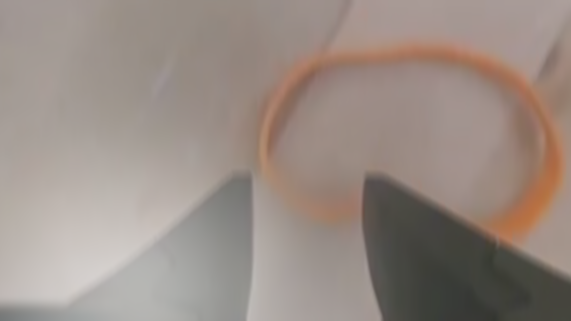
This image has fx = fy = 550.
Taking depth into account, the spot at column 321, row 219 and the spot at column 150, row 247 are 5 cm apart.
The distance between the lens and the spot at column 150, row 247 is 7 cm.
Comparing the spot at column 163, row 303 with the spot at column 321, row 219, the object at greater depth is the spot at column 321, row 219.
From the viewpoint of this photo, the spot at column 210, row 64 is 11 cm away.
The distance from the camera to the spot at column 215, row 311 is 7 cm.
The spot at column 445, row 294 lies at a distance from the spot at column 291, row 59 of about 6 cm.
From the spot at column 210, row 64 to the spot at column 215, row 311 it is 6 cm.
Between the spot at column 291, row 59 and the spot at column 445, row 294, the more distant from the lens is the spot at column 291, row 59.
